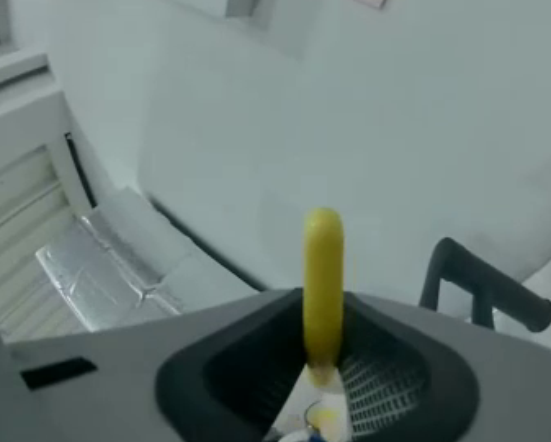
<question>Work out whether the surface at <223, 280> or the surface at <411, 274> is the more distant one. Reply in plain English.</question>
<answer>I'd go with the surface at <223, 280>.</answer>
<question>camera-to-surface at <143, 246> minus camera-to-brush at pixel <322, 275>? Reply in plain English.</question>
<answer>About 60.7 centimeters further away.</answer>
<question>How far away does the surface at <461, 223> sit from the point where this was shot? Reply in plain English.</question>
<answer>The depth is 28.0 centimeters.</answer>
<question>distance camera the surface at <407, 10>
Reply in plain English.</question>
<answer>17.4 centimeters from the camera.</answer>
